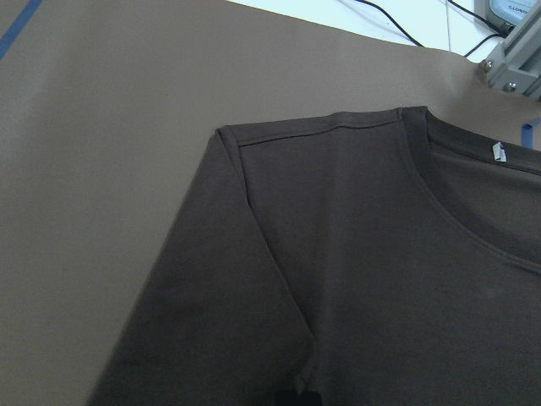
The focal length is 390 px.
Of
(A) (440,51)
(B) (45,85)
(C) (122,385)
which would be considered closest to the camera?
(C) (122,385)

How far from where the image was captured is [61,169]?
0.242 metres

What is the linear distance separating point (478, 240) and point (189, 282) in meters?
0.191

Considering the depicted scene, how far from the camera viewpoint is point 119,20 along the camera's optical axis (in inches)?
12.01

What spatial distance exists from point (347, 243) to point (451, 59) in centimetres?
20.9

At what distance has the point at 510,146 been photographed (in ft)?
1.005

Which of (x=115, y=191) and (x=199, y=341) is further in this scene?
(x=115, y=191)

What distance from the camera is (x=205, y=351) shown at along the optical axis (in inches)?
8.16

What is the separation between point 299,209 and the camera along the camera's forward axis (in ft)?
0.835

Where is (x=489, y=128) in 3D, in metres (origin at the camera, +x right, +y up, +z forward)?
(0.174, 0.061, 0.313)

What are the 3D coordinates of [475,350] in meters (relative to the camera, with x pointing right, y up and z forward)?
(0.120, -0.085, 0.230)

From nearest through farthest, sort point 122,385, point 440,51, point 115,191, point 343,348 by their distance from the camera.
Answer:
point 122,385 < point 343,348 < point 115,191 < point 440,51

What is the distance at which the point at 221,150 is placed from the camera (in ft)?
0.872

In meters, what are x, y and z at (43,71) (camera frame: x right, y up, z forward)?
(-0.158, 0.093, 0.273)

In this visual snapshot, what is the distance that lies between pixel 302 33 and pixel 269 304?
0.230 meters

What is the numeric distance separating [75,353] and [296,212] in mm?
145

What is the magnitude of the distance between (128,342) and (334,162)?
0.563ft

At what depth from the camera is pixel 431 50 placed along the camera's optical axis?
34.5 centimetres

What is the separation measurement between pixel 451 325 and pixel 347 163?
0.122 metres

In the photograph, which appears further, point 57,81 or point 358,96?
point 358,96

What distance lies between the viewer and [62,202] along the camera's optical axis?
0.233 metres

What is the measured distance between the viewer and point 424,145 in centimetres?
29.4

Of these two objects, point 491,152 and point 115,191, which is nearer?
point 115,191
